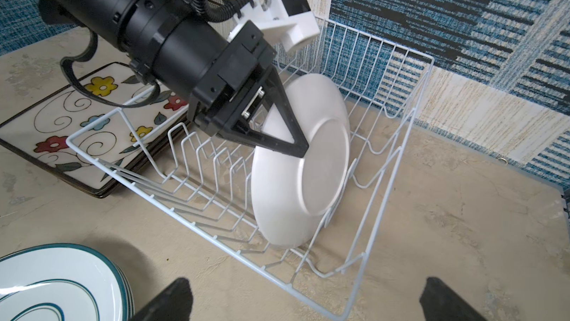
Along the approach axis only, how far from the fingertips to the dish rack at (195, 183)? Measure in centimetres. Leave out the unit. 25.9
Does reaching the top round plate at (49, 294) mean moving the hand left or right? left
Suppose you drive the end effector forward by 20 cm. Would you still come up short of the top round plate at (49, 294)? no
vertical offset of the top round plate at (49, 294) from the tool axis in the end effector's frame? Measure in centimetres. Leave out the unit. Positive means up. -15.5
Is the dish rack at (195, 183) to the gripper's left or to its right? left
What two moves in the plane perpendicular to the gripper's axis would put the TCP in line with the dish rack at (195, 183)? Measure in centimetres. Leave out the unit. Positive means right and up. [-18.1, -11.2]
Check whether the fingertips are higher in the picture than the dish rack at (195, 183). no
